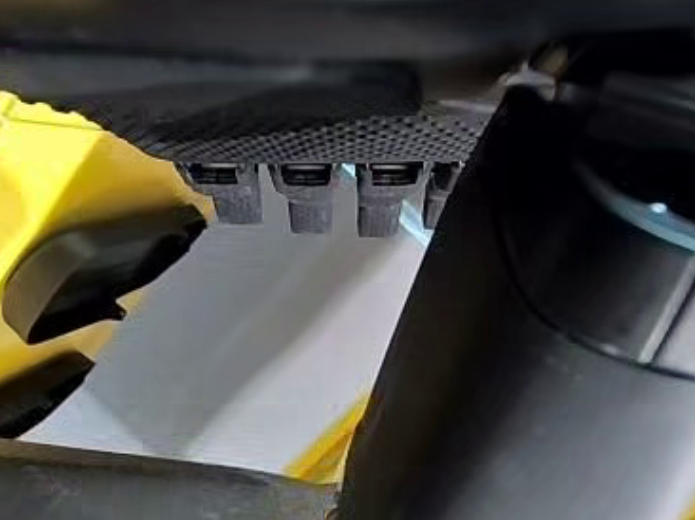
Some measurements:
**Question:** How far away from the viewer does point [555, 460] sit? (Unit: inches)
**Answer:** 2.4 inches

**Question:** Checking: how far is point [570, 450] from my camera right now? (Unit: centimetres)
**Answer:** 5.9 centimetres

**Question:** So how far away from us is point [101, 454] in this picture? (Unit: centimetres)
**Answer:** 14.8 centimetres

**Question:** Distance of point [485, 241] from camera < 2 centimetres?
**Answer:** no

